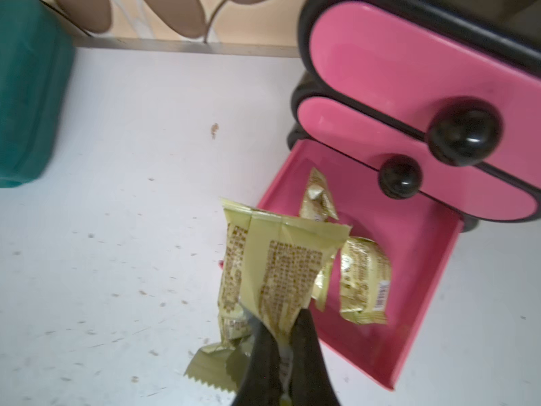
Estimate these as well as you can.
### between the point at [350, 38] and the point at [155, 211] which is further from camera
point at [155, 211]

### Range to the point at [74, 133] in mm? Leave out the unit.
284

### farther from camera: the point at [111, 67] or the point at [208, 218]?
point at [111, 67]

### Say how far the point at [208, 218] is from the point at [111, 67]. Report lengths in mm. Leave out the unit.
240

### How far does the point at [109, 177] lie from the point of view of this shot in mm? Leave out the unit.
269

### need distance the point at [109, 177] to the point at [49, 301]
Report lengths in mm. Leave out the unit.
127

